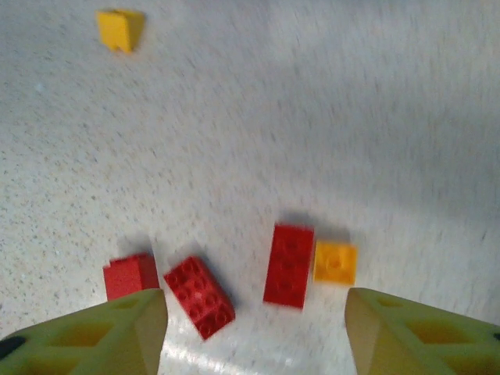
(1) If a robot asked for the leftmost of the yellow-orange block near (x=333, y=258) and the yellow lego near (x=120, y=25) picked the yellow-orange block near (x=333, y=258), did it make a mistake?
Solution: Yes
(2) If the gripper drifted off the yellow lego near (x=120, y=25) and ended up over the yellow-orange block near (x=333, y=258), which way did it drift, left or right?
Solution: Right
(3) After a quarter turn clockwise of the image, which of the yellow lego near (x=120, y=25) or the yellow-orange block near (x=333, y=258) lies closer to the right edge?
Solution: The yellow lego
